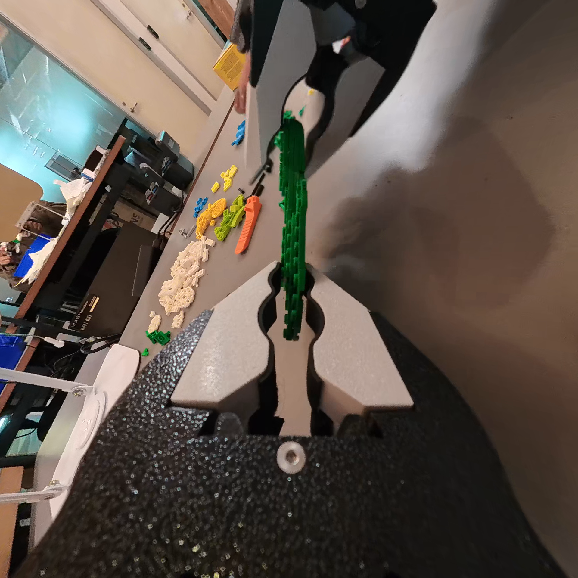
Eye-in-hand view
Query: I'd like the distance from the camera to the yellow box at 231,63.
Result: 55.0 cm
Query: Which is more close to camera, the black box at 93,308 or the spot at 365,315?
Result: the spot at 365,315
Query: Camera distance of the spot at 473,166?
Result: 13.9 cm
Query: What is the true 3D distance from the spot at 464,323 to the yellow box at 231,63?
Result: 71.8 cm
